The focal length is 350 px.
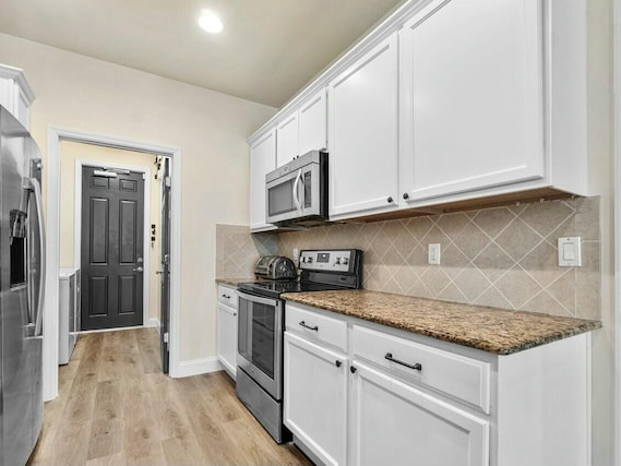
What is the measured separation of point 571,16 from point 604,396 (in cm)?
133

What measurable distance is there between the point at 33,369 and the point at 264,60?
2531 mm

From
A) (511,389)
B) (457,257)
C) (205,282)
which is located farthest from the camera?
(205,282)

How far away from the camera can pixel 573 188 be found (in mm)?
1222

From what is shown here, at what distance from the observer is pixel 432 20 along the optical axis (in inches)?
59.0

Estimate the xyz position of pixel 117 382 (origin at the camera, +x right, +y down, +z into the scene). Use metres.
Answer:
(-1.61, 1.24, 2.94)

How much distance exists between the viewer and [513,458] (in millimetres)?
960

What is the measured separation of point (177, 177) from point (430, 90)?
7.74 feet

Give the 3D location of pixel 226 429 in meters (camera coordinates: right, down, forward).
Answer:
(-0.52, 1.22, 2.19)

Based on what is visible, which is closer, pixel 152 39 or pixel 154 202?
pixel 152 39

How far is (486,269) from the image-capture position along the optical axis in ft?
5.21

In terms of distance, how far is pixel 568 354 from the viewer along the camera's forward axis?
1151 millimetres

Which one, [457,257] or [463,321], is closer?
[463,321]

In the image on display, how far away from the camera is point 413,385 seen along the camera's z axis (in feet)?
3.92

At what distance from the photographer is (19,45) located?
2.56 metres

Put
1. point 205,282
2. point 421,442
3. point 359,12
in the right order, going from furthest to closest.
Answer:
1. point 205,282
2. point 359,12
3. point 421,442

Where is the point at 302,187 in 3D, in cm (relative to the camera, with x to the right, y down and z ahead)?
(-5, -31, 234)

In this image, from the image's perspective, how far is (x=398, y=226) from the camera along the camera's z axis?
6.88 ft

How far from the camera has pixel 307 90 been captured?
2399 millimetres

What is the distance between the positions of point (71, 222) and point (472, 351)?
502 cm

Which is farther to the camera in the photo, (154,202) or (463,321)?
(154,202)

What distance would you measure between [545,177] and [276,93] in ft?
9.03

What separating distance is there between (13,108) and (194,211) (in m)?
1.40
